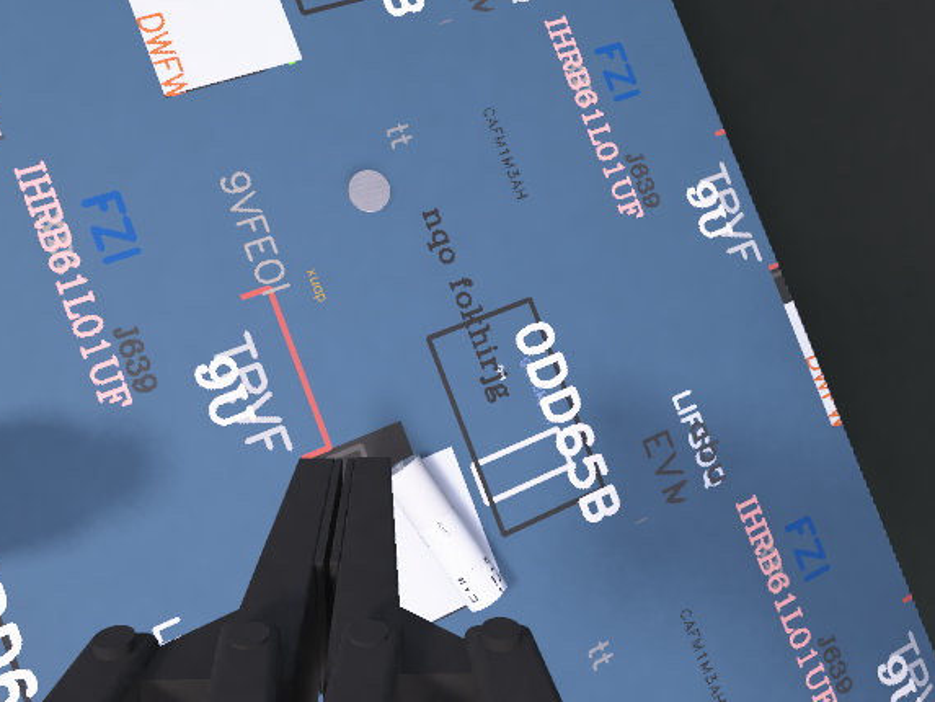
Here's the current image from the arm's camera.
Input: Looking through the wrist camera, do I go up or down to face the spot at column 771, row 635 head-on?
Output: down
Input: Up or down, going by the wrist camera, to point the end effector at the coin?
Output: up
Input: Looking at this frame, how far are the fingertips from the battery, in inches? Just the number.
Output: 7.9
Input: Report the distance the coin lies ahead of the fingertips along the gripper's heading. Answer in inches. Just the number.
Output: 9.3
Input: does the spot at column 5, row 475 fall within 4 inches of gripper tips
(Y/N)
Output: N
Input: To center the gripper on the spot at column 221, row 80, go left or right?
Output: left
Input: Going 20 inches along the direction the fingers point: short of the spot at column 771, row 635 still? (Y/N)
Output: N
